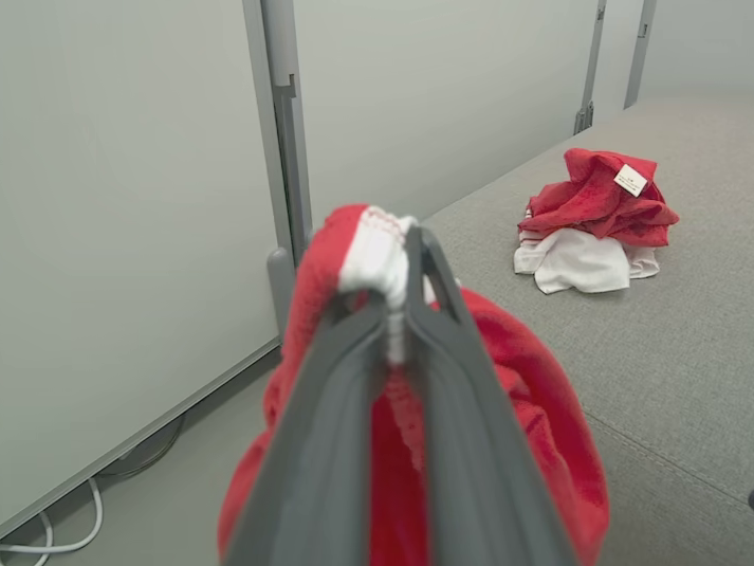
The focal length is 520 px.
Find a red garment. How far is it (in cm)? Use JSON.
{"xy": [585, 204], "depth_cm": 49.5}
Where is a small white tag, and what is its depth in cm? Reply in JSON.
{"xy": [627, 178], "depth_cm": 47.0}
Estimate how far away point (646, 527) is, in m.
0.370
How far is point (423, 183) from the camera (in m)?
1.057
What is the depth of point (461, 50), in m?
1.015
